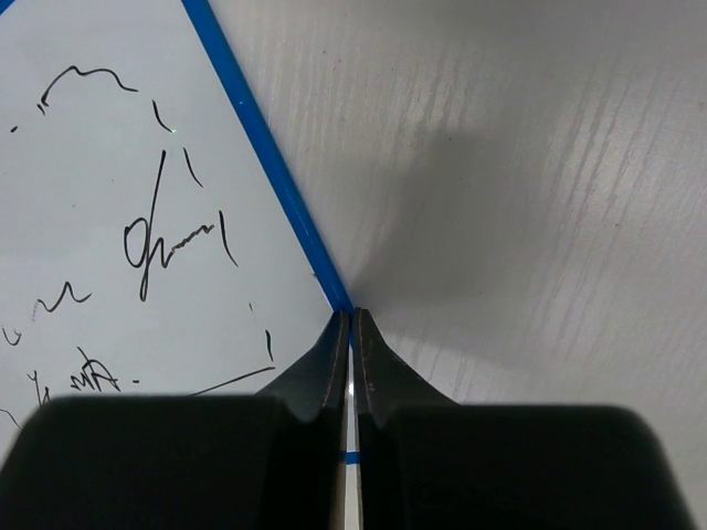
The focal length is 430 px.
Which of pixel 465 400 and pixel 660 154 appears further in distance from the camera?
pixel 465 400

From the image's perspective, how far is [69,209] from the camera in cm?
17.3

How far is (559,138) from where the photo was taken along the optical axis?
0.369 feet

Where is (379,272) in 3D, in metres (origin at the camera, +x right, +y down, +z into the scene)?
(0.008, 0.000, 0.143)

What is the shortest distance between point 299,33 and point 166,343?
13.6 centimetres

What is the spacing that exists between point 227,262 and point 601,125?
12.6 centimetres

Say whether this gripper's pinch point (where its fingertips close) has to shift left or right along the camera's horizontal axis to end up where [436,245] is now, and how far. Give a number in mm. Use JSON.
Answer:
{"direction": "right", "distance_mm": 27}

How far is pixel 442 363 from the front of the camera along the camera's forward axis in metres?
0.150

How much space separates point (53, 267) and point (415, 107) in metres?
0.172

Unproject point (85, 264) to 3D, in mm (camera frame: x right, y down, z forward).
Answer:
(-115, -3, 182)

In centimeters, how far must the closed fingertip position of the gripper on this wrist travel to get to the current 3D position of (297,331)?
2.4

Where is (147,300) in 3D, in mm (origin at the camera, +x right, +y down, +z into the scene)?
(-87, 13, 179)

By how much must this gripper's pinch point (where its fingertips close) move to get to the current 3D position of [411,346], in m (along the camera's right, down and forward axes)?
(0.021, 0.009, 0.001)

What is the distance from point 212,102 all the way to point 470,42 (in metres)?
0.080

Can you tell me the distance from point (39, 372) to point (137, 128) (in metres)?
0.161

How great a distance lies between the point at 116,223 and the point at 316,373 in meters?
0.122

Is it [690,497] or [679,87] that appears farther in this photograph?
[690,497]

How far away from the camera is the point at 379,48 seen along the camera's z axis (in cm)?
11.7

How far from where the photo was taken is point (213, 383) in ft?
0.619

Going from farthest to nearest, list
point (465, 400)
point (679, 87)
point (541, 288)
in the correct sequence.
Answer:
1. point (465, 400)
2. point (541, 288)
3. point (679, 87)

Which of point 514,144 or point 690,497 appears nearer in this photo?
point 514,144

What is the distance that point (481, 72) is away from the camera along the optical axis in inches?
4.41

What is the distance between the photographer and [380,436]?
43 mm

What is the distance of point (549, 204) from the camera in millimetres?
120

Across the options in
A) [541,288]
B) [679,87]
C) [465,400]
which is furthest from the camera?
[465,400]

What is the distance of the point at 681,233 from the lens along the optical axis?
11.4cm

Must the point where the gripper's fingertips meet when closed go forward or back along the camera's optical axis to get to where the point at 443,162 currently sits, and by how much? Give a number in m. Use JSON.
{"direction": "back", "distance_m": 0.026}
